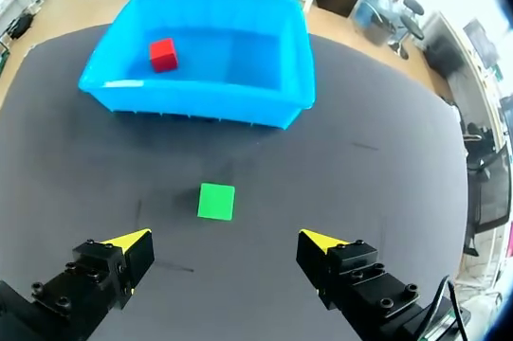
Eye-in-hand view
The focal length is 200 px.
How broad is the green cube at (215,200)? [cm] Approximately 3.0cm
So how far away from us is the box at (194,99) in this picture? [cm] Approximately 17.5cm
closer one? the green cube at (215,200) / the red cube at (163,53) The green cube
